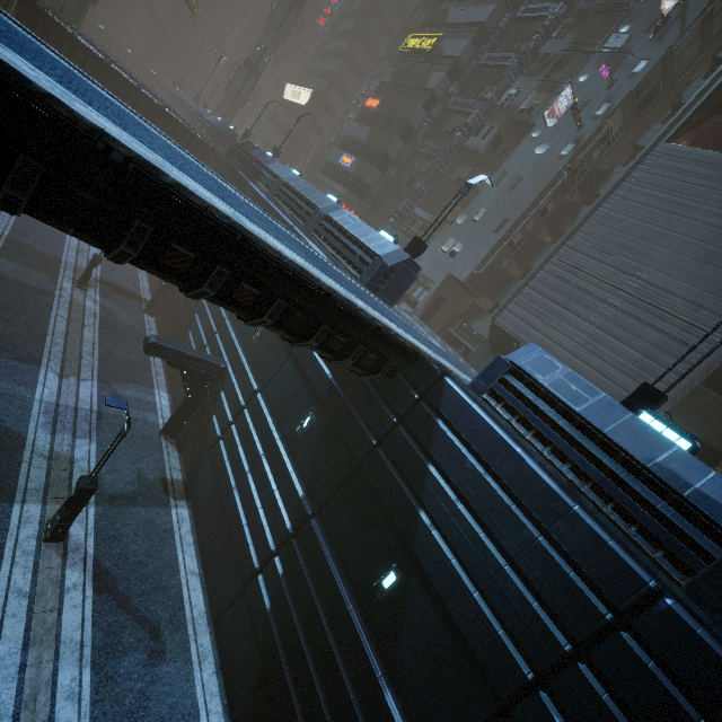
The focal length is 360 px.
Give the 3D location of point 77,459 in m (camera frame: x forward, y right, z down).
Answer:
(14.09, -11.07, 3.85)

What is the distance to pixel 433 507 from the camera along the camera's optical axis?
887cm

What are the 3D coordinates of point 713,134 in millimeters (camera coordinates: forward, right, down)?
(29703, 29007, -18611)

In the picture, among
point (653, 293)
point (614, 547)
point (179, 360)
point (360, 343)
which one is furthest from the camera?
point (653, 293)

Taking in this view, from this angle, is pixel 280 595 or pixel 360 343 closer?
pixel 360 343

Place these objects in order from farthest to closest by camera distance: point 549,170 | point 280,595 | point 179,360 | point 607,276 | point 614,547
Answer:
1. point 549,170
2. point 607,276
3. point 179,360
4. point 280,595
5. point 614,547

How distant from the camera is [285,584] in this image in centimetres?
1099

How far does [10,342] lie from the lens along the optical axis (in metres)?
16.3

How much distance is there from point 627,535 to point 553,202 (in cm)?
2481

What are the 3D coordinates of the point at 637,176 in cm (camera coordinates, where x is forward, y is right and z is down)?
(1920, 1473, -981)

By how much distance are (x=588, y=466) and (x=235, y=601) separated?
466 inches

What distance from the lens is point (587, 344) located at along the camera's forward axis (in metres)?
18.1

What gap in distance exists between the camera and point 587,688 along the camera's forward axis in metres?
6.18

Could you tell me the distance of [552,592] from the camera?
690cm

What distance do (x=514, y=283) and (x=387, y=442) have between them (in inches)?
756

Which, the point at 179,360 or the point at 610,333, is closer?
the point at 179,360

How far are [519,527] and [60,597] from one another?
12.9 meters

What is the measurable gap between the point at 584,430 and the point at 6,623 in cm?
1514

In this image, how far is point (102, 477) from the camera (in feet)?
46.5

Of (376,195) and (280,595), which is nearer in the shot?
(280,595)

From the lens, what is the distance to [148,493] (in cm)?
1497

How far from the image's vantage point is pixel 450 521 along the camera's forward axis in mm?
8500

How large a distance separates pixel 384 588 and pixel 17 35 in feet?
40.7
